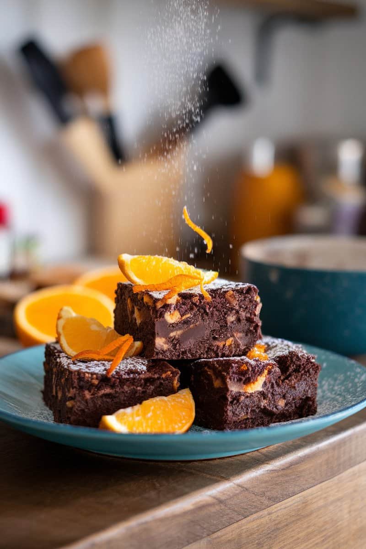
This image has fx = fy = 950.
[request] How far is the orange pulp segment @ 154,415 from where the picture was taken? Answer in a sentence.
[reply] From where the picture was taken, the orange pulp segment @ 154,415 is about 43.2 cm away.
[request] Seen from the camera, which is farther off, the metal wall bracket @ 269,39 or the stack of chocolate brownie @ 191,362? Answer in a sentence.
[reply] In terms of distance to the camera, between the metal wall bracket @ 269,39 and the stack of chocolate brownie @ 191,362 the larger belongs to the metal wall bracket.
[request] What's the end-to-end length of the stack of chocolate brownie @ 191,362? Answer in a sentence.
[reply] In real life, the stack of chocolate brownie @ 191,362 is about 13.2 cm long.
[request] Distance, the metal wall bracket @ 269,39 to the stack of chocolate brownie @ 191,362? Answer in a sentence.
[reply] The vector from the metal wall bracket @ 269,39 to the stack of chocolate brownie @ 191,362 has a length of 100.2 cm.
